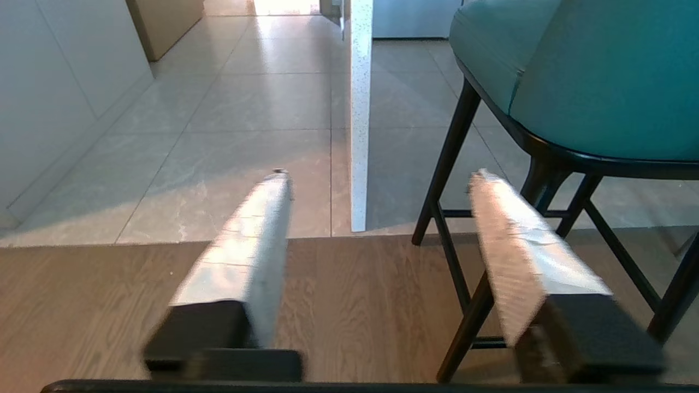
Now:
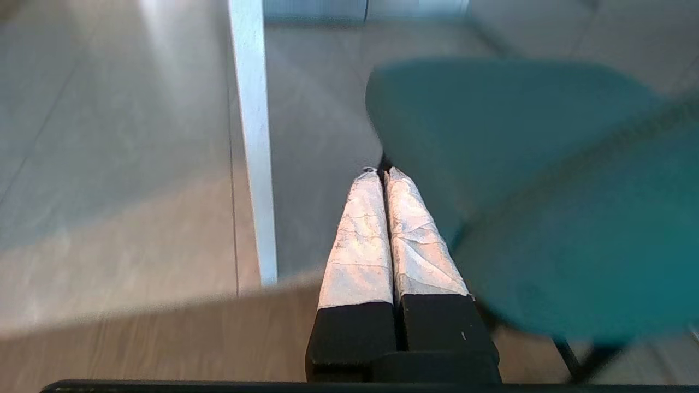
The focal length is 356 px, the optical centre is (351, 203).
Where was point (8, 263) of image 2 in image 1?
[167, 200]
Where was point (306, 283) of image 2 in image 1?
[389, 235]
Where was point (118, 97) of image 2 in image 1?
[245, 96]
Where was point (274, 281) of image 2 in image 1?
[362, 232]
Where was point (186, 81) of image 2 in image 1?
[297, 85]
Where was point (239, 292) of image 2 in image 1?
[332, 237]
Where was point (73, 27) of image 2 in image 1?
[215, 50]
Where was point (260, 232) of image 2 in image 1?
[355, 177]
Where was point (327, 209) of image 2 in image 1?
[412, 182]
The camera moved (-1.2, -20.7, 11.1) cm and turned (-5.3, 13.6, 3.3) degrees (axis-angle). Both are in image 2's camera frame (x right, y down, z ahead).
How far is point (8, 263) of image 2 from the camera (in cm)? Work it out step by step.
Same point in image 1: (167, 200)
Lens distortion: small
Without the rotation = (167, 200) rotated by (5.3, -13.6, -3.3) degrees = (40, 179)
Disparity in y = 179 − 263 = -84 px
Pixels from centre = 179 − 203 = -24 px
Depth = (focal length × move down − pixels from centre × move ahead) / disparity = (356 × (-20.7) − (-24) × 11.1) / (-84) = (-7369.2 − (-266.4)) / (-84) = -7102.8 / (-84) = 84.6 cm
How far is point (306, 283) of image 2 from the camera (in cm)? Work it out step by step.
Same point in image 1: (389, 235)
Lens distortion: small
Without the rotation = (389, 235) rotated by (5.3, -13.6, -3.3) degrees = (305, 202)
Disparity in y = 202 − 283 = -81 px
Pixels from centre = 202 − 203 = -1 px
Depth = (focal length × move down − pixels from centre × move ahead) / disparity = (356 × (-20.7) − (-1) × 11.1) / (-81) = (-7369.2 − (-11.1)) / (-81) = -7358.1 / (-81) = 90.8 cm
